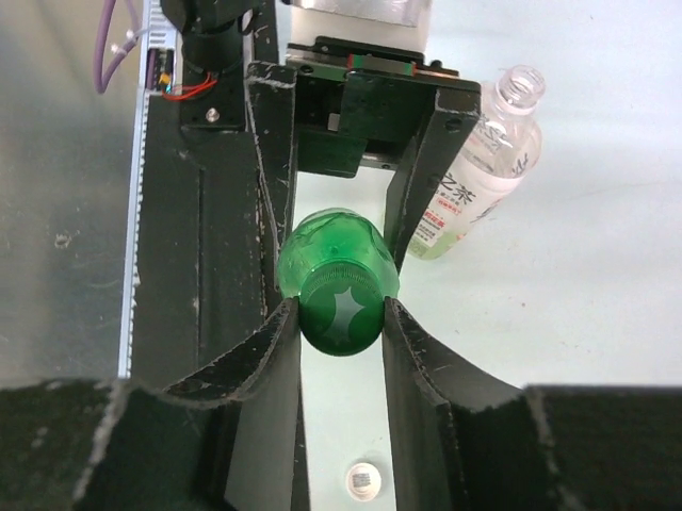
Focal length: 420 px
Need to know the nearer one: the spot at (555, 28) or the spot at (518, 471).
The spot at (518, 471)
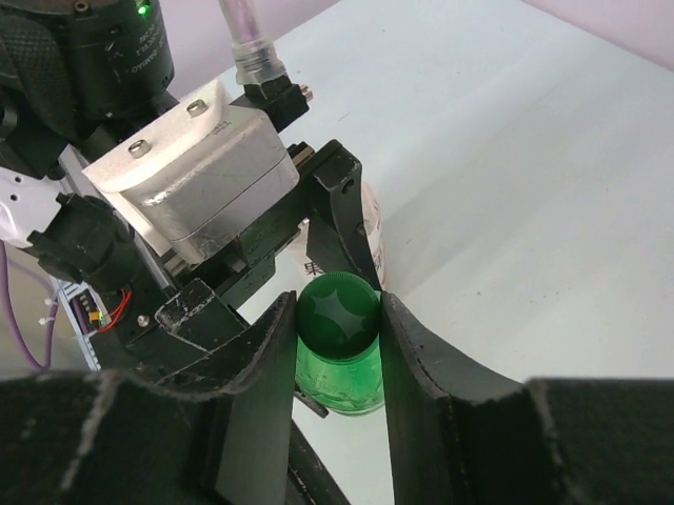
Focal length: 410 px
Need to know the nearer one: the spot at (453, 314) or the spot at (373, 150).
The spot at (453, 314)
